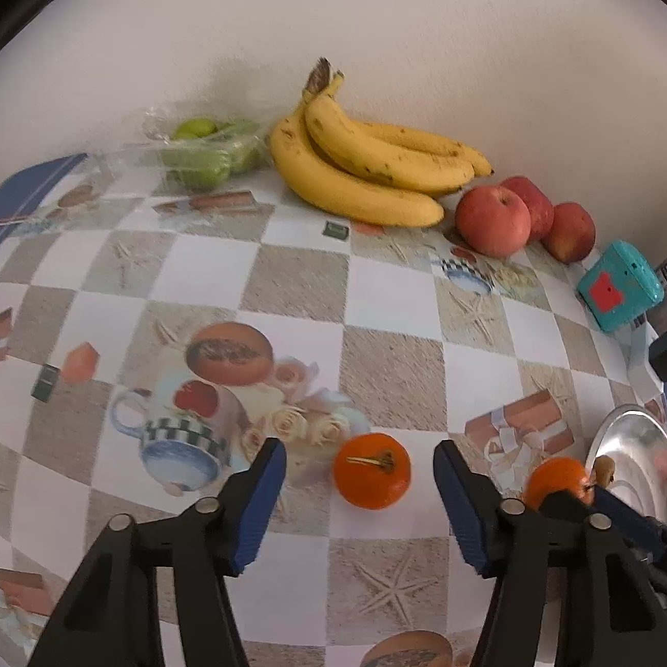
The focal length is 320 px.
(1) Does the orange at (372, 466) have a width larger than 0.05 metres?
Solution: no
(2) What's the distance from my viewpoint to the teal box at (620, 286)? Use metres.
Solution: 0.240
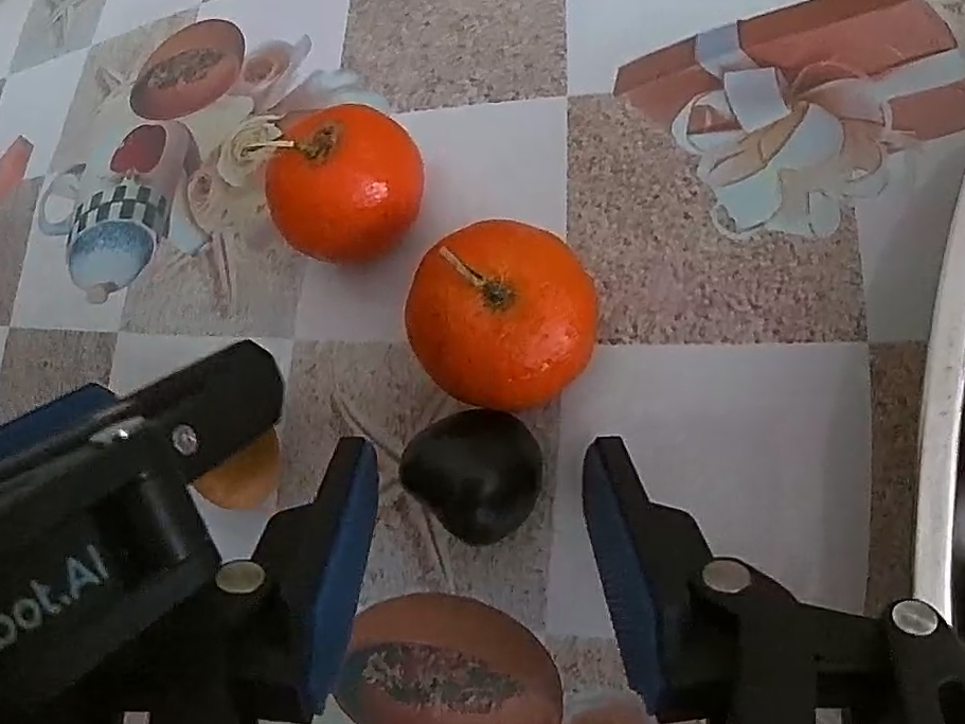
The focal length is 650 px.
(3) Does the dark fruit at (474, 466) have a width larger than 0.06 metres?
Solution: no
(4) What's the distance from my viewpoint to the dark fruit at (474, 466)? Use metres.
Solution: 0.115
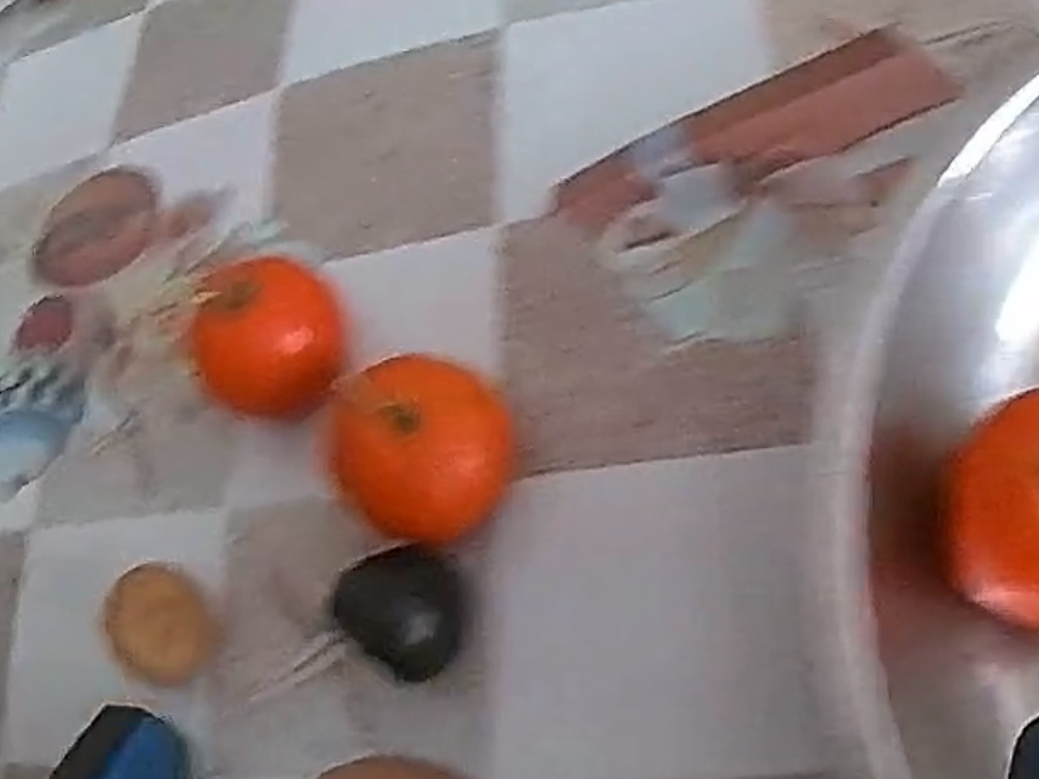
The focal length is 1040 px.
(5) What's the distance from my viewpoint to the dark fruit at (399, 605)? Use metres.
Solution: 0.185
